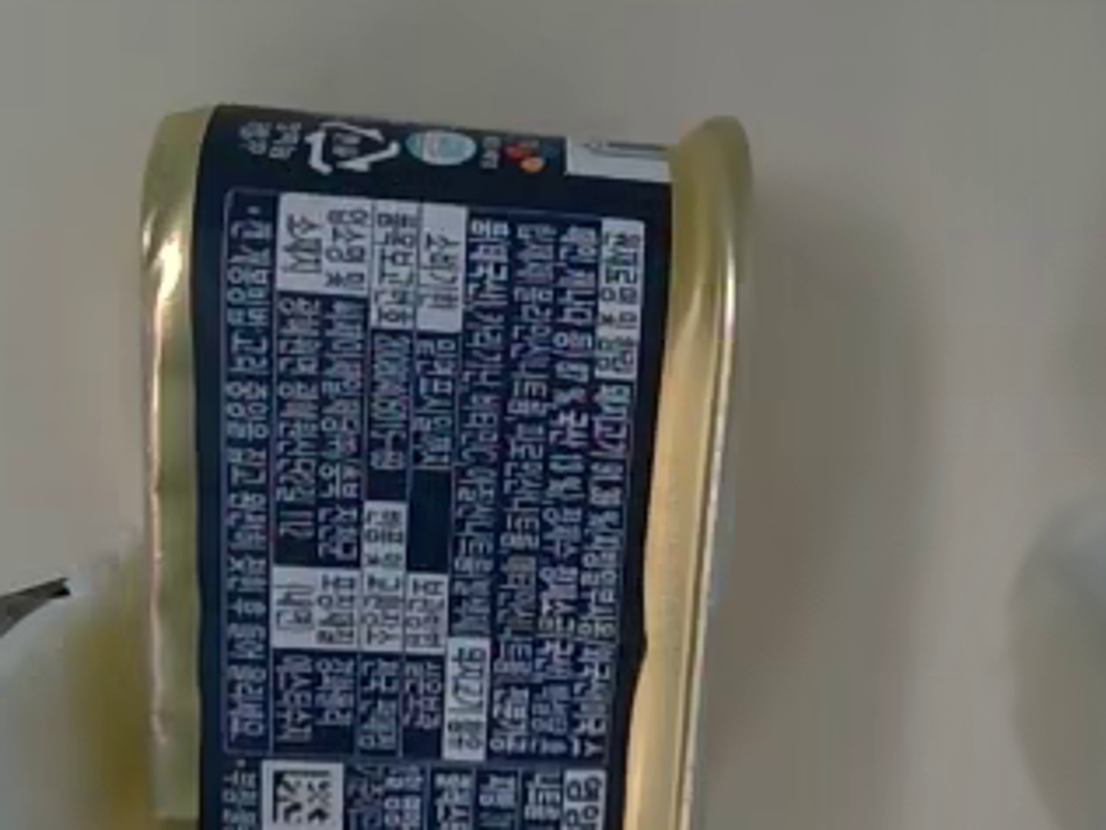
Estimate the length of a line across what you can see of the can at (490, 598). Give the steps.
Actual size ≈ 4.5 cm
Opposite edges: (153, 591), (709, 604)
Apparent size = √((709 - 153)² + (604 - 591)²) = 556 px
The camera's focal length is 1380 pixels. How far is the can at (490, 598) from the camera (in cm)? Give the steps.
Distance = focal length · actual size / apparent size = 1380 · 4.5 / 556 = 11.2 cm
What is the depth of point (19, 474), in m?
0.155
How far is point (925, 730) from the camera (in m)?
0.186
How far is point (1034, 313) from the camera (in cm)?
17.3
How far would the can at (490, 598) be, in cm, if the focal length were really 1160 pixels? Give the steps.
Distance = focal length · actual size / apparent size = 1160 · 4.5 / 556 = 9.4 cm
